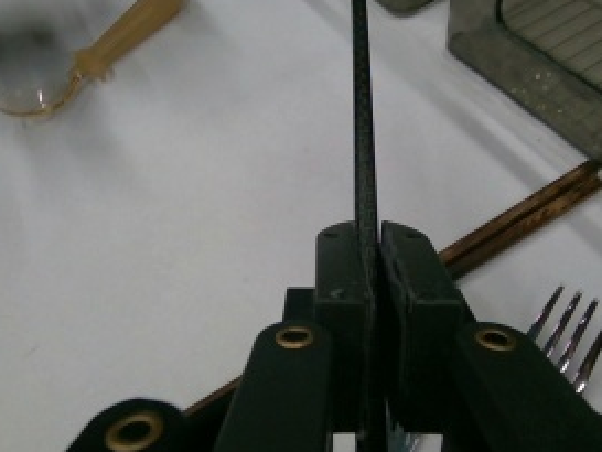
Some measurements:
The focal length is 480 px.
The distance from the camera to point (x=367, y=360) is 7.4 cm.
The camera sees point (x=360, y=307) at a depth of 7.3 cm.
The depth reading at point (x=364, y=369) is 7.5 cm.
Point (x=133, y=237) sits 21.6 cm from the camera.
